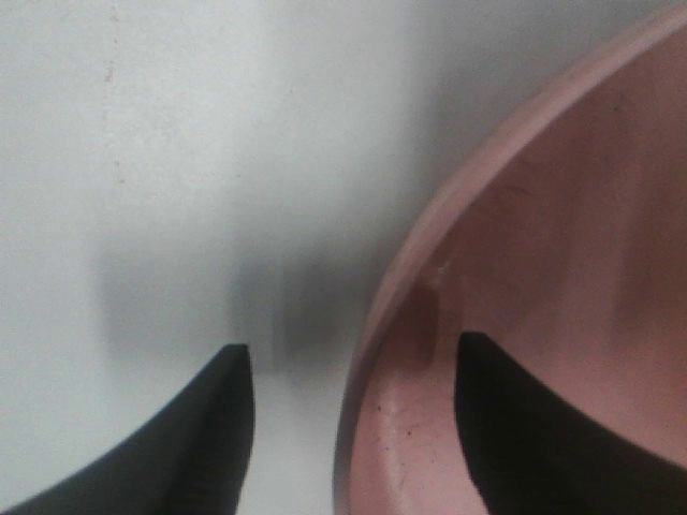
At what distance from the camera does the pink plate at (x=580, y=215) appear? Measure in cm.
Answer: The pink plate at (x=580, y=215) has a depth from the camera of 12.0 cm.
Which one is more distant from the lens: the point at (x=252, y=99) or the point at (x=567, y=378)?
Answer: Measured from the camera, the farther of the point at (x=252, y=99) and the point at (x=567, y=378) is the point at (x=567, y=378).
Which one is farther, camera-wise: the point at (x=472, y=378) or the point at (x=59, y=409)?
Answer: Of the two, the point at (x=472, y=378) and the point at (x=59, y=409), the farther is the point at (x=59, y=409).
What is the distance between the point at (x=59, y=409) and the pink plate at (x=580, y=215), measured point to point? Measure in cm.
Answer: The distance separating the point at (x=59, y=409) and the pink plate at (x=580, y=215) is roughly 12.9 cm.
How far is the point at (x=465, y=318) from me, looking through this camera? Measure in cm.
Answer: From the lens, the point at (x=465, y=318) is about 12.5 cm away.
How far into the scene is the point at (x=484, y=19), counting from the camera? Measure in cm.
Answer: The camera sees the point at (x=484, y=19) at a depth of 11.0 cm.
